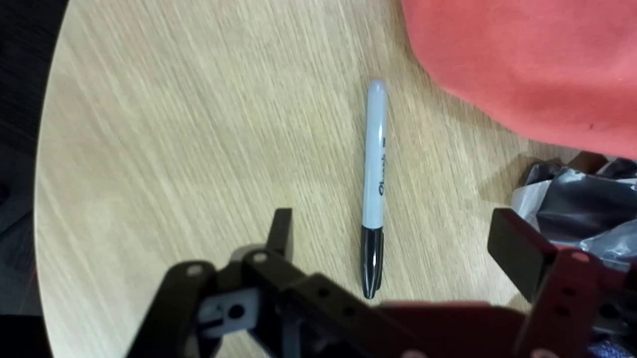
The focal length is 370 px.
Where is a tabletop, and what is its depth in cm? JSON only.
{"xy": [199, 149], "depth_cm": 20.6}
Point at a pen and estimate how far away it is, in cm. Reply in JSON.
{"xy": [374, 184], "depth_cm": 20.1}
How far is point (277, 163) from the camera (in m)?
0.207
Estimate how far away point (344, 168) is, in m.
0.207
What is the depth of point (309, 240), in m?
0.220
